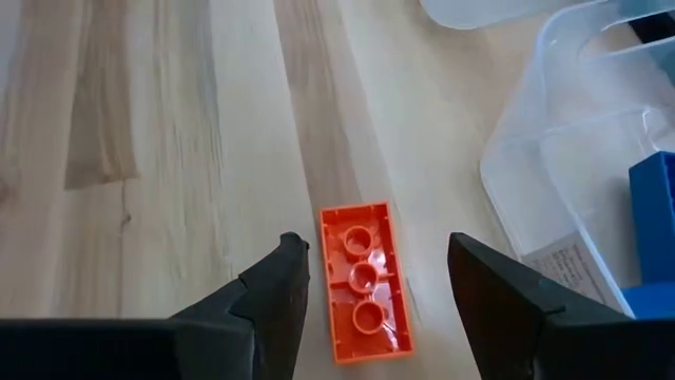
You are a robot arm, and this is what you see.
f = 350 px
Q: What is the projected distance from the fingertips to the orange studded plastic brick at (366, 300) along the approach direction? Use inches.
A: Roughly 0.8 inches ahead of the tips.
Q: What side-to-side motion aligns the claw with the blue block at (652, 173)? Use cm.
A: Best guess: 13.2 centimeters right.
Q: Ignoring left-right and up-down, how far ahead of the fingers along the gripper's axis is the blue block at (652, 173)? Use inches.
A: 2.2 inches in the pointing direction.
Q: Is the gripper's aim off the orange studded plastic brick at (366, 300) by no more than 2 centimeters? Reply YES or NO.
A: NO
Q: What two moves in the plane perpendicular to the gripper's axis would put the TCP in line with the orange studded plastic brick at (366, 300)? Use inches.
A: Go 0.1 inches left and 1.4 inches down.
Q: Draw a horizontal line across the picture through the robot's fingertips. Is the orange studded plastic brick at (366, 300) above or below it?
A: The orange studded plastic brick at (366, 300) appears below the robot's fingertips in the picture.
